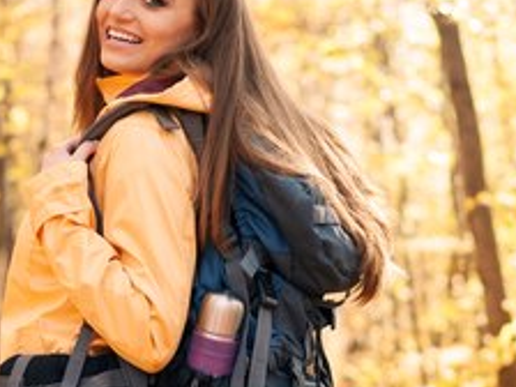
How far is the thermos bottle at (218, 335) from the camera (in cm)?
290.4
